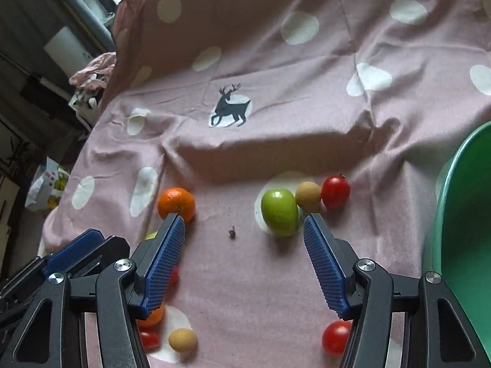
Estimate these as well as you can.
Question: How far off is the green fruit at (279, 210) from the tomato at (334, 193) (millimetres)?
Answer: 51 millimetres

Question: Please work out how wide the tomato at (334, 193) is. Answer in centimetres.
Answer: 2.8 centimetres

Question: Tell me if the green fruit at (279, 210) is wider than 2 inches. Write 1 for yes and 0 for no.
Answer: 0

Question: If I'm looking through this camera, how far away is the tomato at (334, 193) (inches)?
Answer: 8.0 inches

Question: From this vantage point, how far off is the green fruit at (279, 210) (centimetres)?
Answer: 20.8 centimetres

